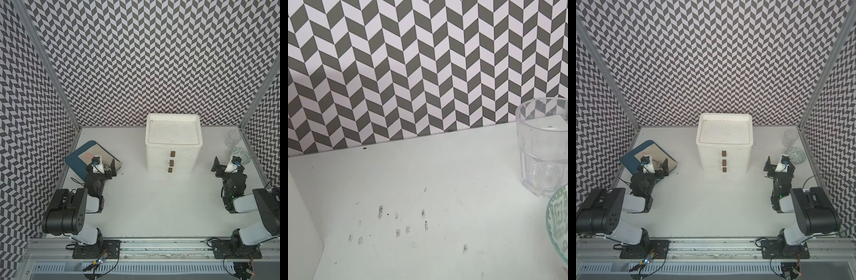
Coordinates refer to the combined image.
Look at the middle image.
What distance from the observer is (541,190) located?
0.308m

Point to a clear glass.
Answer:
(552,146)

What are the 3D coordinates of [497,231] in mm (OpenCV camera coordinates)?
(74, 90, 281)

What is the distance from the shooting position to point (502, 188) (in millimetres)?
337

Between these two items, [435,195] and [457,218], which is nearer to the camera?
[457,218]

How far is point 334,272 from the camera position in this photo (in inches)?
10.65

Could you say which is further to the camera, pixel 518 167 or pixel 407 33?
pixel 407 33

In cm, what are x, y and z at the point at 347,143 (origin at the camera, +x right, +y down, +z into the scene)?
(-14.1, 0.6, 50.7)

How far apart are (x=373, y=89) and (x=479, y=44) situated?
0.627ft

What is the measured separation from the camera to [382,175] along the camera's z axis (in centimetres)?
39.1

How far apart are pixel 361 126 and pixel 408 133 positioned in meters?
0.083

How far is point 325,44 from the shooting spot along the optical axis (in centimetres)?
43.4

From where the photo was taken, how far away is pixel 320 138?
1.647 ft

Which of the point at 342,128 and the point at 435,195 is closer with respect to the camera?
the point at 435,195

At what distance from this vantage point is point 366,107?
482 millimetres

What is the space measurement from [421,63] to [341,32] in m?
0.129

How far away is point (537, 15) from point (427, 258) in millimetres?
377

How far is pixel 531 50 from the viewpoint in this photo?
0.446 meters
